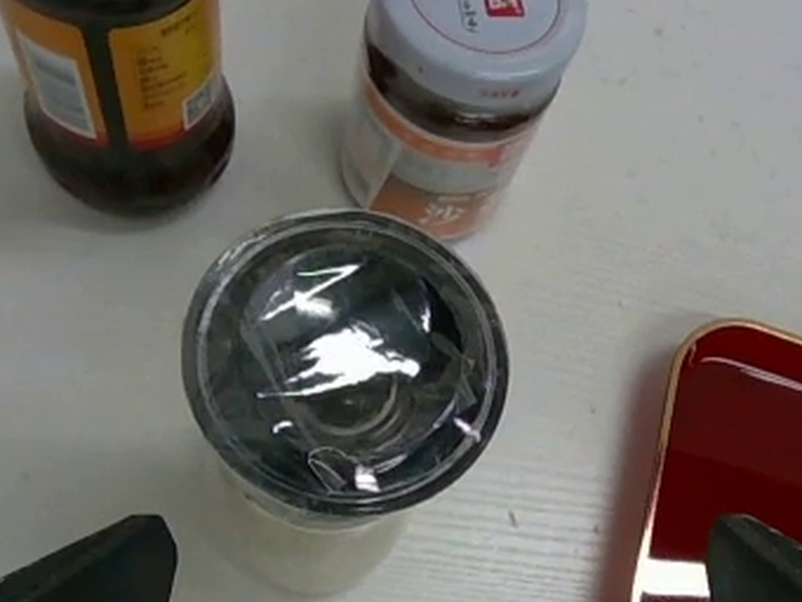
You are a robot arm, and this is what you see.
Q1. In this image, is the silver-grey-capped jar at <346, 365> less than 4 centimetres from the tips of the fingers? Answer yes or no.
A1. no

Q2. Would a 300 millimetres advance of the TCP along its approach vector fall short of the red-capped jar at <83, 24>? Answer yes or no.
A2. no

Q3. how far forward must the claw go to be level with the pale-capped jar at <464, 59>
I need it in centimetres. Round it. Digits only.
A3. 15

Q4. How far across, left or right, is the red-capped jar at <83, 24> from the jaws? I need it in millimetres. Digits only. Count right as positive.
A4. -88

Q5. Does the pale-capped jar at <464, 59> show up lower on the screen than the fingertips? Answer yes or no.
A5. no

